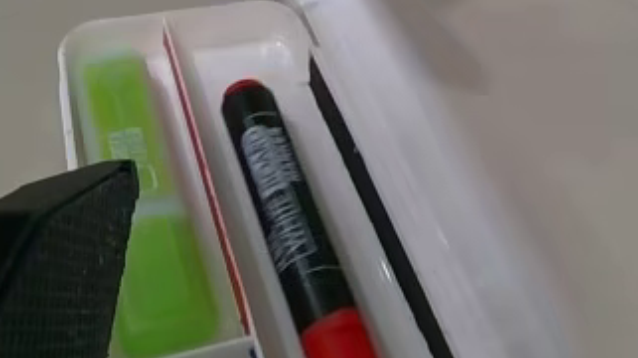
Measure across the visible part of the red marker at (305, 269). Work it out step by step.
Physical size ≈ 1.8 cm
Endpoints: (278, 280), (336, 258)
Size in pixels = √((336 - 278)² + (280 - 258)²) = 62 px
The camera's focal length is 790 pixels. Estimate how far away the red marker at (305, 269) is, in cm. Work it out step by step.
Distance from the camera = focal length · physical size / size in pixels = 790 · 1.8 / 62 = 22.9 cm
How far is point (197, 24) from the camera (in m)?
0.30
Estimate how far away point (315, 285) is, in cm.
22.1
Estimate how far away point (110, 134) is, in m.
0.25
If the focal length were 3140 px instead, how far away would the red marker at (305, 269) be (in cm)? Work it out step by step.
Distance from the camera = focal length · physical size / size in pixels = 3140 · 1.8 / 62 = 91.2 cm
